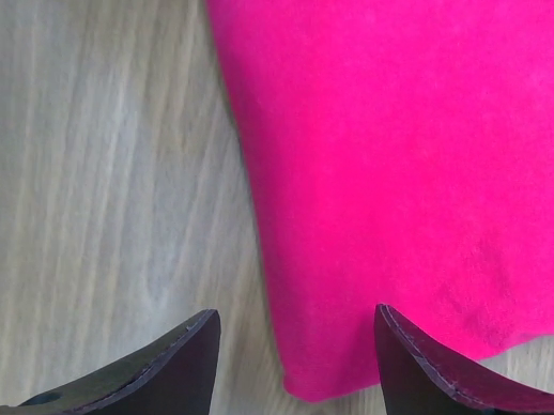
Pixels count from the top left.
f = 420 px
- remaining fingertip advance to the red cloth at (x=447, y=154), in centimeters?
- 5.9 cm
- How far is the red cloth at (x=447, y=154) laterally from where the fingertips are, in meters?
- Right: 0.060 m
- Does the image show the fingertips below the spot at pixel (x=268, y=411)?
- No
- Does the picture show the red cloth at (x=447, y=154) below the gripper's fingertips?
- No
